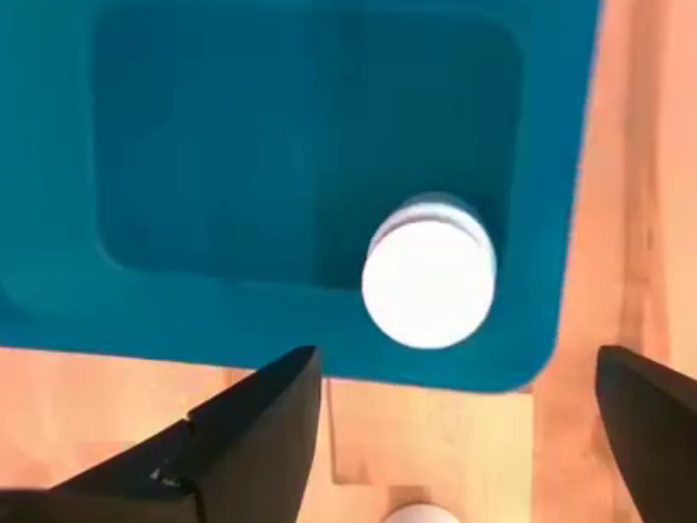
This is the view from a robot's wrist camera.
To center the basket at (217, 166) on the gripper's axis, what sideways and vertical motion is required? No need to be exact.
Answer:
Needs 9 centimeters to the left and 2 centimeters up to point at the basket.
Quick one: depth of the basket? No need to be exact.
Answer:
Approximately 22 centimeters.
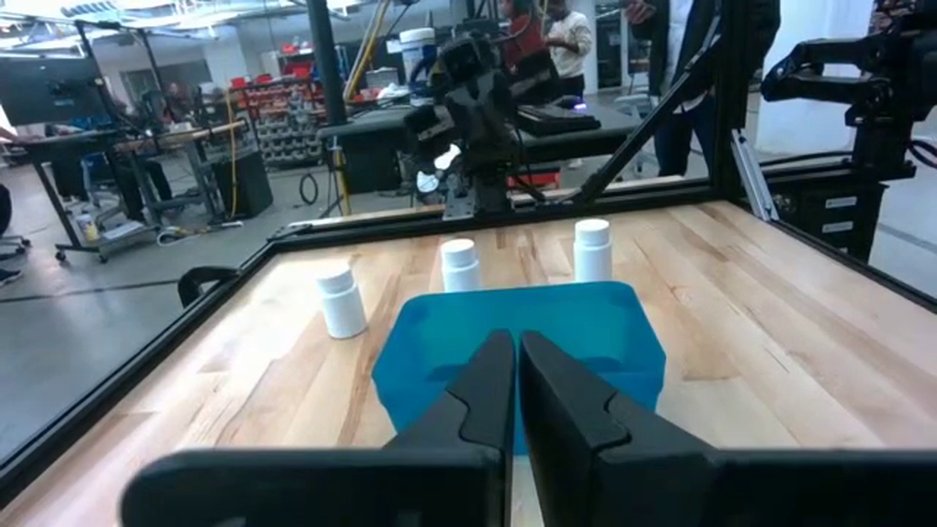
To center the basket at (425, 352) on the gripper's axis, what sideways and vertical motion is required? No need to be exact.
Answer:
Needs 5 centimeters to the left and 14 centimeters down to point at the basket at (425, 352).
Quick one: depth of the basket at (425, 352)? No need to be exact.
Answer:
Approximately 39 centimeters.
